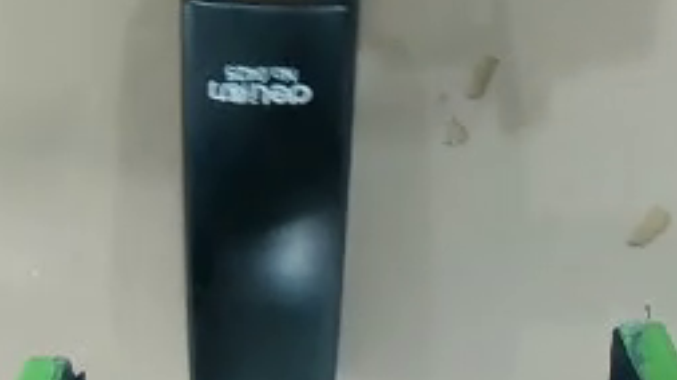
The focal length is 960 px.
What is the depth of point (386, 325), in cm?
23.4
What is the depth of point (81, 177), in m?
0.213
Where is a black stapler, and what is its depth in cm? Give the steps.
Location: (274, 228)
Opposite edges: (186, 217), (346, 224)
Apparent span = √((346 - 186)² + (224 - 217)²) = 160 px
True span ≈ 2.8 cm
Distance = focal length × true span / apparent span = 960 × 2.8 / 160 = 16.8 cm
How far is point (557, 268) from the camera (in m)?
0.223
